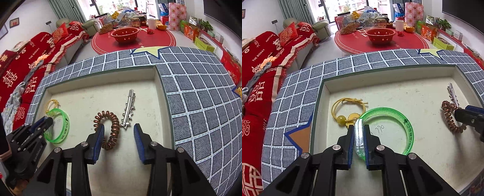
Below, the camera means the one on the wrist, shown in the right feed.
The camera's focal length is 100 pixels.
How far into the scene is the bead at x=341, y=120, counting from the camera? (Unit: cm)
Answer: 14.0
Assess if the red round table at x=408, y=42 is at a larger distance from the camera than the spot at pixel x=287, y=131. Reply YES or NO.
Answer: YES
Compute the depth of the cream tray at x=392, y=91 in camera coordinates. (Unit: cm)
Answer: 17.1
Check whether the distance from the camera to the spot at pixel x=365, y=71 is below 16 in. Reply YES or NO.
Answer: YES
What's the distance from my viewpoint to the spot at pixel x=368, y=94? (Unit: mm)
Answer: 172
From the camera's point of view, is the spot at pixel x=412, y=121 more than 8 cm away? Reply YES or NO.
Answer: YES
